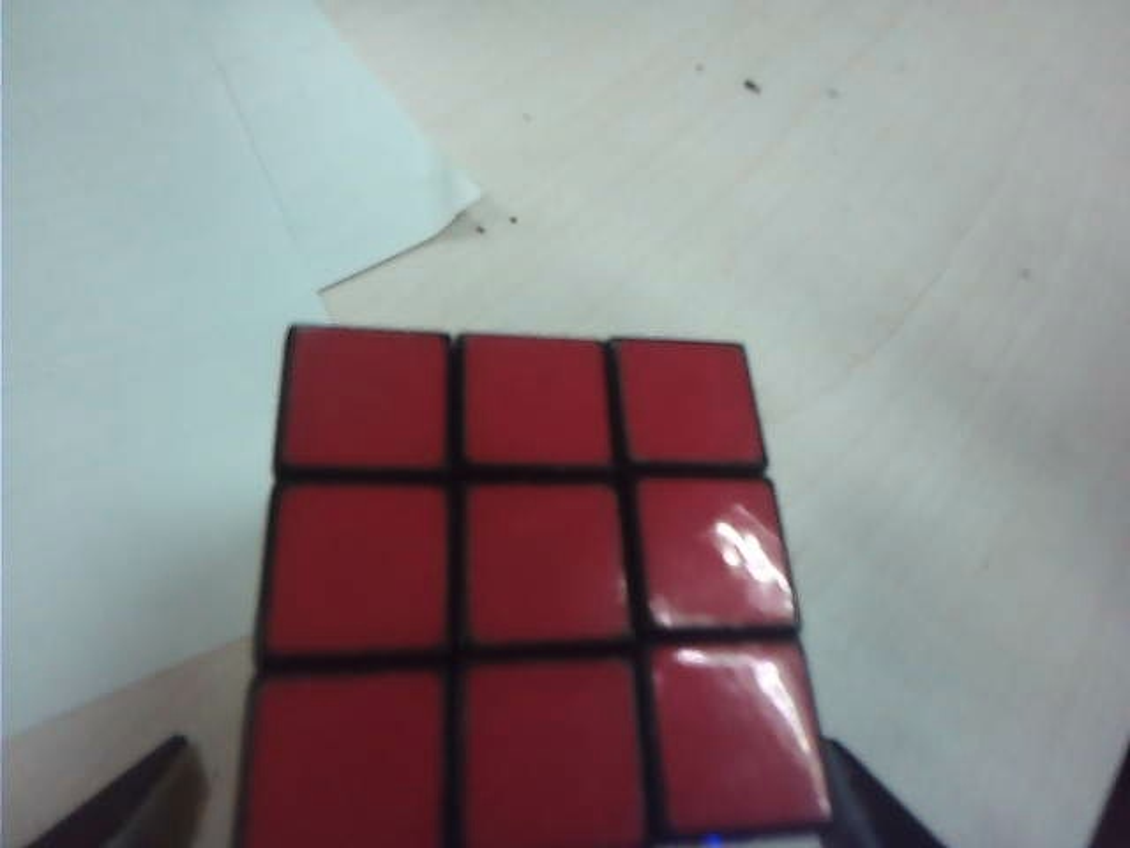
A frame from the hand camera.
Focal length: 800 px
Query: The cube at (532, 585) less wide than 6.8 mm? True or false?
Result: false
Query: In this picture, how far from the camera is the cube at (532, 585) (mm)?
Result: 84 mm
